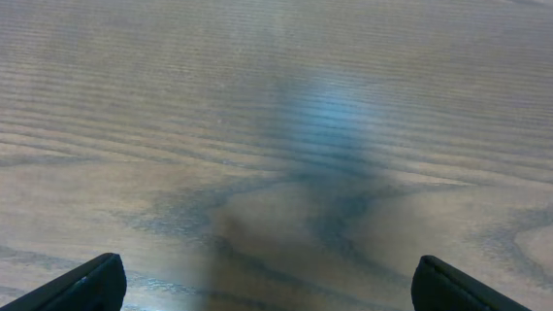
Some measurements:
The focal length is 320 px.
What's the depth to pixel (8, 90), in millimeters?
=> 224 mm
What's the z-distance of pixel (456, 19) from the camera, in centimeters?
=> 27.7 cm
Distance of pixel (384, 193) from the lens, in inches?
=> 8.2 in
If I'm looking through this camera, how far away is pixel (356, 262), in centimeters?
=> 18.8 cm
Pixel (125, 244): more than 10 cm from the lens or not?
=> Yes
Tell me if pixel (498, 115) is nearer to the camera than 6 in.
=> No
